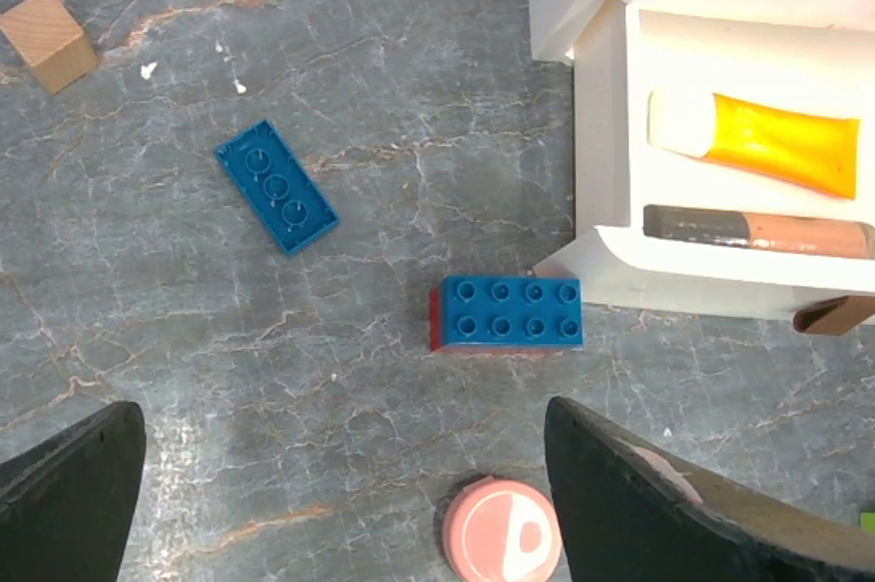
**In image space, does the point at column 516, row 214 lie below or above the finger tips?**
above

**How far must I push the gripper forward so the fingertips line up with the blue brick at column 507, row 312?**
12.7 centimetres

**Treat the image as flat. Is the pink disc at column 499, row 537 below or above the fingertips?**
below

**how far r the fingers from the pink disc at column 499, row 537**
20.5 centimetres

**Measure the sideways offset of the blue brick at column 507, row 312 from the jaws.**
right by 7.5 centimetres

